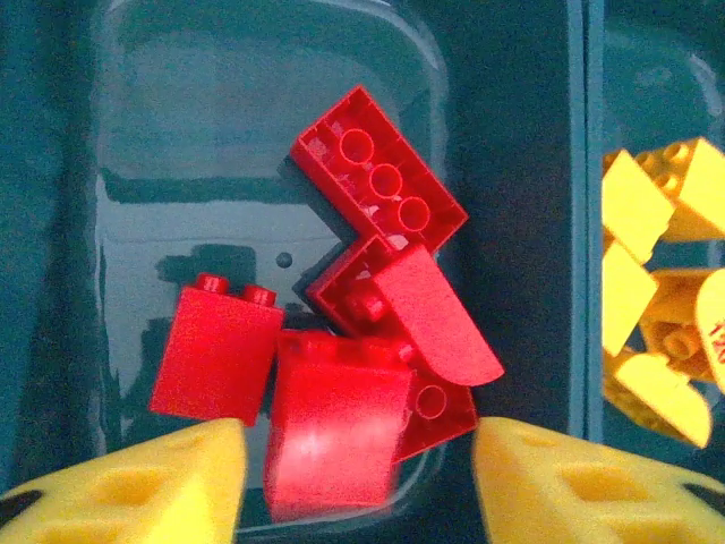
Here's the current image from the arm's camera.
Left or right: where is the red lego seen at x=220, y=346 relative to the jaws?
Left.
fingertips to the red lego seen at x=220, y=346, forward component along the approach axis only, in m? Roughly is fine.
0.04 m.
